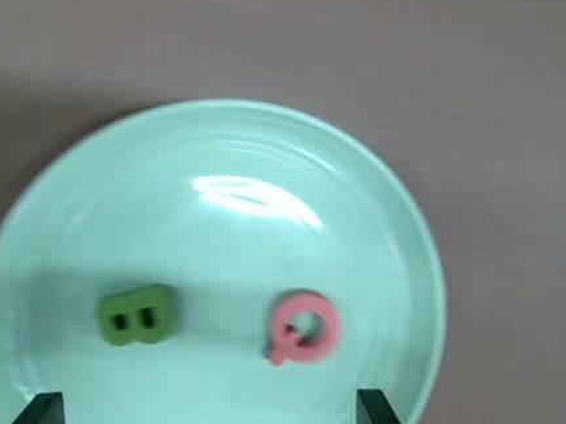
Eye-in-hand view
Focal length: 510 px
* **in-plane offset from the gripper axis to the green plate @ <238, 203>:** 0.9 cm right / 5.8 cm up
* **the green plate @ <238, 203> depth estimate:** 22.3 cm
